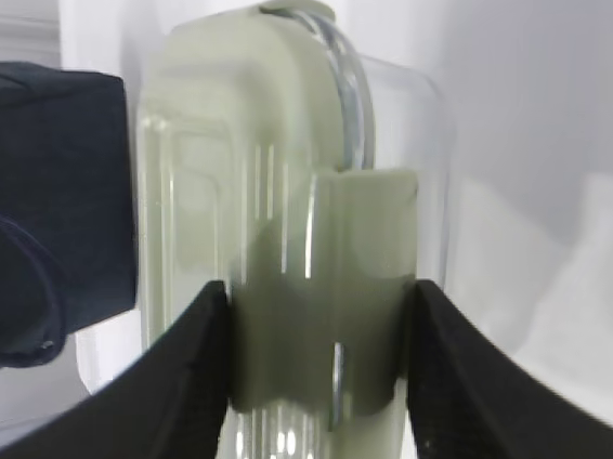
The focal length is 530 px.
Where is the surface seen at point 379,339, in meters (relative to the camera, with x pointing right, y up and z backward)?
(0.014, -0.021, -0.101)

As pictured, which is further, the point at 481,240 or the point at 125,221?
the point at 125,221

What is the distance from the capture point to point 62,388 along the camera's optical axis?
1227 millimetres

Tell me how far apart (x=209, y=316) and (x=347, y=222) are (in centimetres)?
3.1

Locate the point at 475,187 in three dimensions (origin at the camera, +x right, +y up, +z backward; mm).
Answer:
(59, 14, -182)

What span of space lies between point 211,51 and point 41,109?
0.933 feet

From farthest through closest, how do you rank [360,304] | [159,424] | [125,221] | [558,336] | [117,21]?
[117,21] → [125,221] → [558,336] → [360,304] → [159,424]

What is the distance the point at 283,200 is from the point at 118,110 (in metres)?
0.33

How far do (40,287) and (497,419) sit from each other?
0.35m

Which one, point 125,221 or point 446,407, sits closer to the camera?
point 446,407

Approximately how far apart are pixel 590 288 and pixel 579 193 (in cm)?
2.7

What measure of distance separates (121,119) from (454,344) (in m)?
0.35

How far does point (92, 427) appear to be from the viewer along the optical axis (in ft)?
0.23

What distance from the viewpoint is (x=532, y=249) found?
0.17 m

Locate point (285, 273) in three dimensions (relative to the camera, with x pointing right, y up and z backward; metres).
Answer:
(-0.004, -0.008, -0.098)

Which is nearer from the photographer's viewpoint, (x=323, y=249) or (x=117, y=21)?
(x=323, y=249)

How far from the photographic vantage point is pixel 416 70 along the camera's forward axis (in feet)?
0.64

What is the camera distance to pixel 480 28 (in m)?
0.17

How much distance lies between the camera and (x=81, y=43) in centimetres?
66.6

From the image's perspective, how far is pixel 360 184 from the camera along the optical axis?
0.09 metres

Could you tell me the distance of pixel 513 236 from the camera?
0.563 feet

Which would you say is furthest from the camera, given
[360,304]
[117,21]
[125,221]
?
[117,21]

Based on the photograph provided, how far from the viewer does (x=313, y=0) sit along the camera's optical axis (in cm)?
23.6
